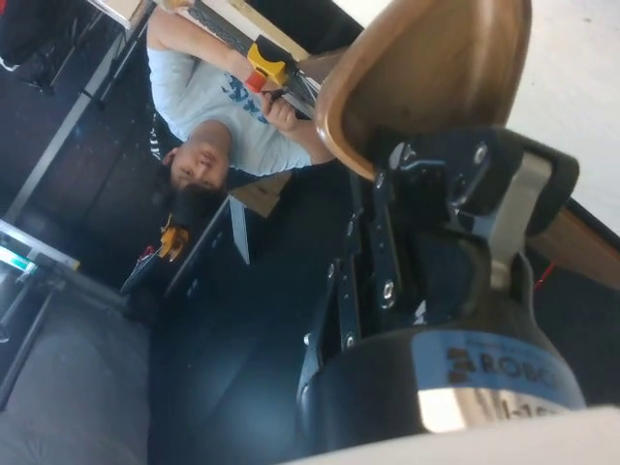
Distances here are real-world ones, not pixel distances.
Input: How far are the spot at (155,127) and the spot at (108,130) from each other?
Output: 2.6 m
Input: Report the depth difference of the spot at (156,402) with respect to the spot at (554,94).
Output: 3.1 m
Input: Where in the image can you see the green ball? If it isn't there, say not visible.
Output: not visible
